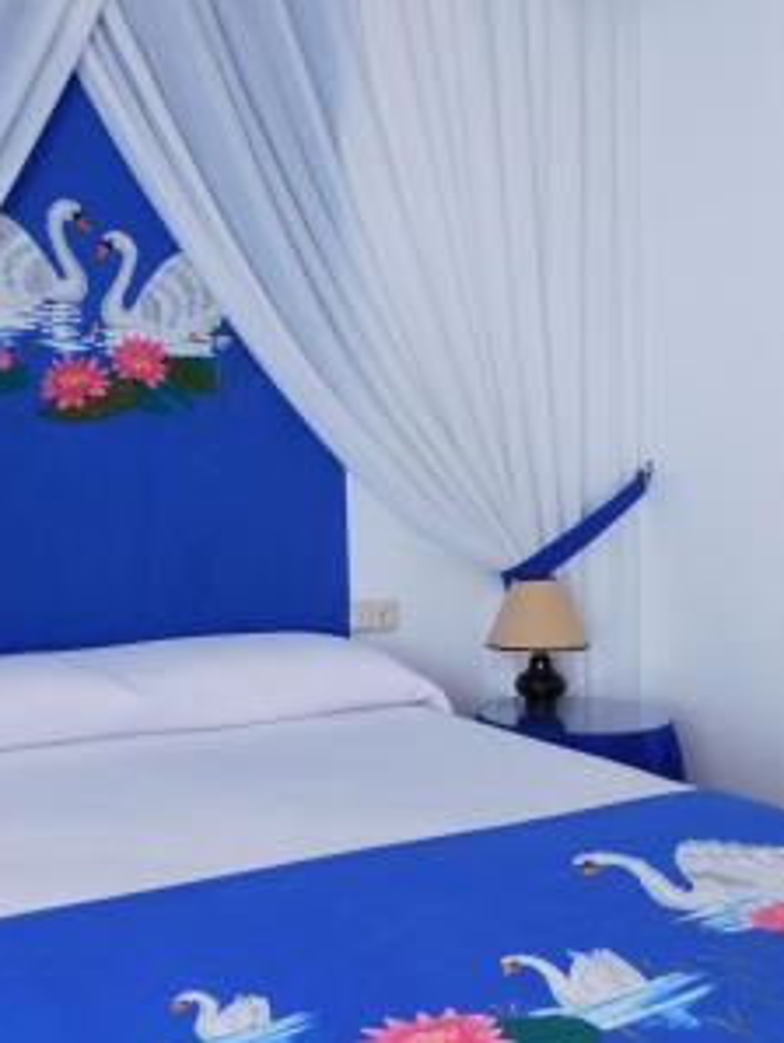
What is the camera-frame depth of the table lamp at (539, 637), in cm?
308.2
